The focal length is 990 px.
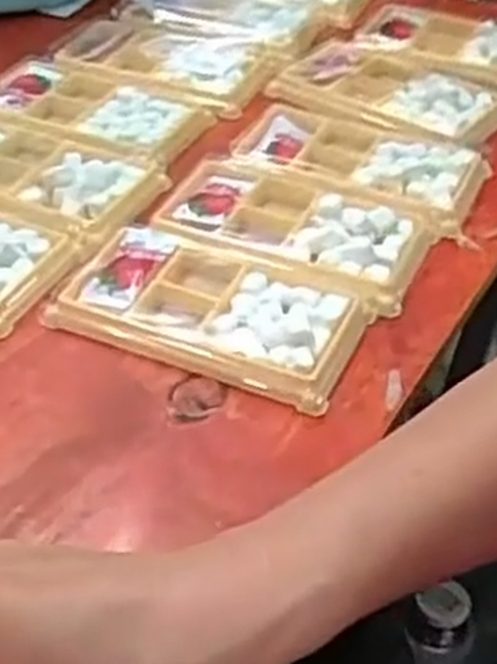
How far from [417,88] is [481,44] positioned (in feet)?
0.259

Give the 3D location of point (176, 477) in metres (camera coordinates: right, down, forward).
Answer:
(-0.029, 0.058, 0.391)

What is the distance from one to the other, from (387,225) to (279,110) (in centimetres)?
13.2

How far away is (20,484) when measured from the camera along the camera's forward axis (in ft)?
1.245

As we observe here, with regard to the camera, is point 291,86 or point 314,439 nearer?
point 314,439

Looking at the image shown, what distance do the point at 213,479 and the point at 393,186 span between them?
0.222m

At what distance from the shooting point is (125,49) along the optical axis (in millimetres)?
659

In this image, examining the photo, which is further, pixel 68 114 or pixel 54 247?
pixel 68 114

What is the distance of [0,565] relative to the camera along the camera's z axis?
26.2cm

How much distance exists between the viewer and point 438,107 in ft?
1.981

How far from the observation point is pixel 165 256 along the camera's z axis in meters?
0.482

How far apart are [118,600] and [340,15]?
55.5 cm

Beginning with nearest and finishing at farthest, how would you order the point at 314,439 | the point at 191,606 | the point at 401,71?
the point at 191,606
the point at 314,439
the point at 401,71

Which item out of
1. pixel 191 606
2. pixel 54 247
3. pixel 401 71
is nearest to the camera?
pixel 191 606

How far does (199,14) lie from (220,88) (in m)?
0.092

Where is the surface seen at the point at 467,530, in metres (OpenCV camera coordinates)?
(0.068, 0.062, 0.311)

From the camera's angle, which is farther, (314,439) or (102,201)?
(102,201)

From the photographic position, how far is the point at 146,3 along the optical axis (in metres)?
0.699

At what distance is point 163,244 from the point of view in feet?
1.605

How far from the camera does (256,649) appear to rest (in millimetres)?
268

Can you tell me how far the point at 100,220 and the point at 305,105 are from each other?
178 mm

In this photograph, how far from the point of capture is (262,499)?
384mm

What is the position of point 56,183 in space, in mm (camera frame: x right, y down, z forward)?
(-103, -79, 526)
